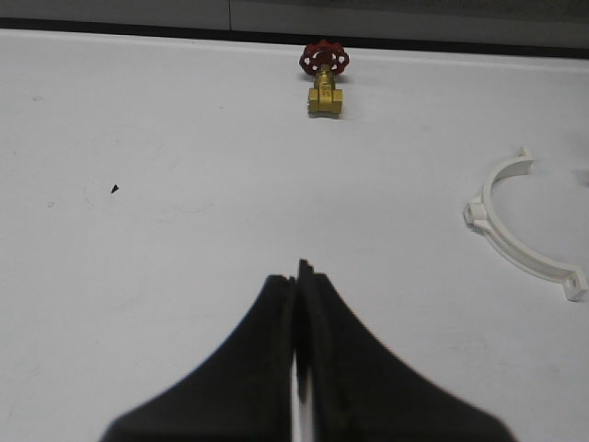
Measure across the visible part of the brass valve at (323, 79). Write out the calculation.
Physical size ≈ 7.5 cm
Edge pixels: (322, 113), (325, 40)
Size in pixels = sqrt((325 - 322)^2 + (113 - 40)^2) = 73 px
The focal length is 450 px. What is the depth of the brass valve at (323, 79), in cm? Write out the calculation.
Distance from the camera = focal length * physical size / size in pixels = 450 * 7.5 / 73 = 46.2 cm
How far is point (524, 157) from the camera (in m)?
0.422
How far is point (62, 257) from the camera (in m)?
0.353
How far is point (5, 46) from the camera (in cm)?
50.6
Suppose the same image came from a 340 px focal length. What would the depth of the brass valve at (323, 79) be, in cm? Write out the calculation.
Distance from the camera = focal length * physical size / size in pixels = 340 * 7.5 / 73 = 34.9 cm
